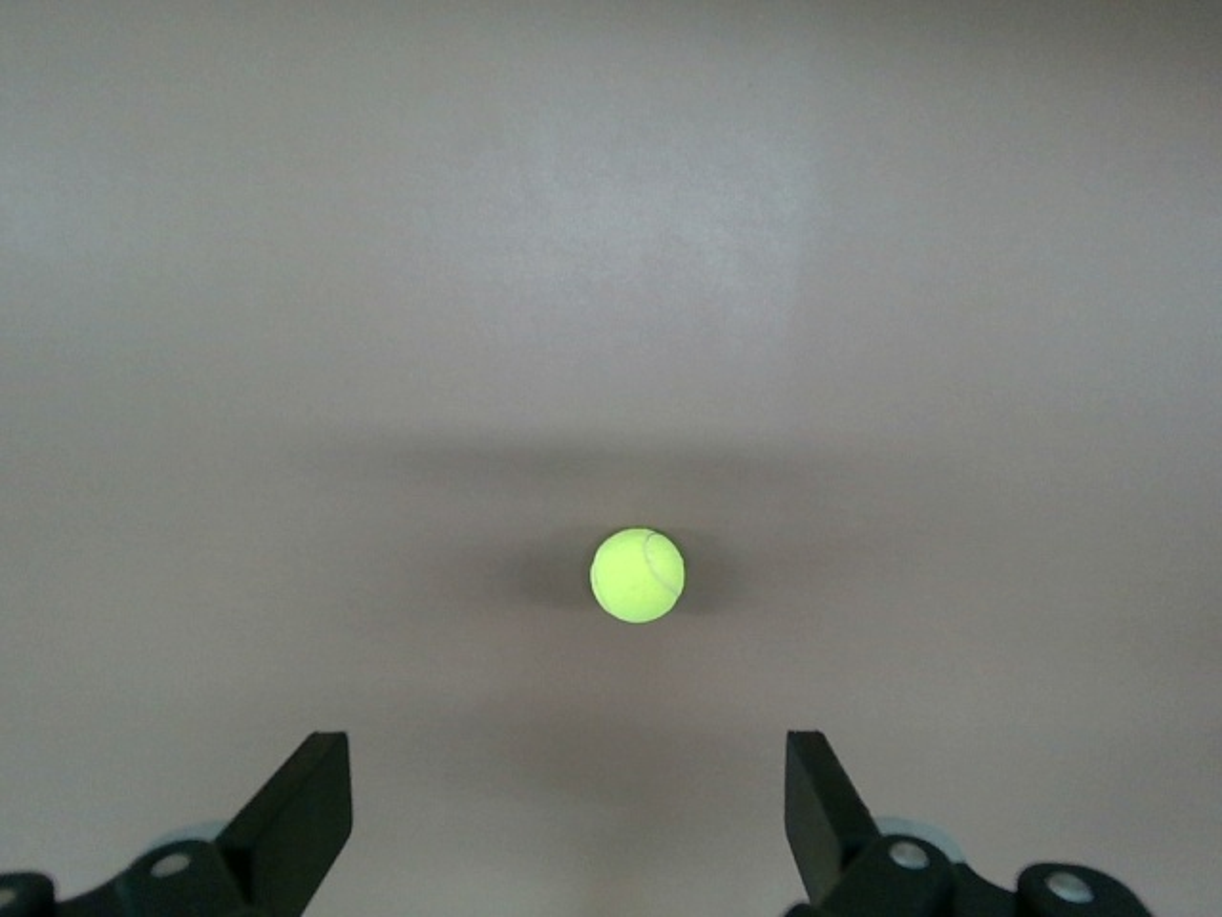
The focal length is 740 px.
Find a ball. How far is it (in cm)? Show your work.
Position in the image: (638, 562)
Edge pixels: (590, 575), (684, 575)
Size in pixels = 684 - 590 = 94 px
True size ≈ 6.1 cm
Distance = focal length · true size / size in pixels = 740 · 6.1 / 94 = 48.0 cm
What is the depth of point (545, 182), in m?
0.494
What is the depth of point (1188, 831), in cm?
58.6
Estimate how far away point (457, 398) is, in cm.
52.7
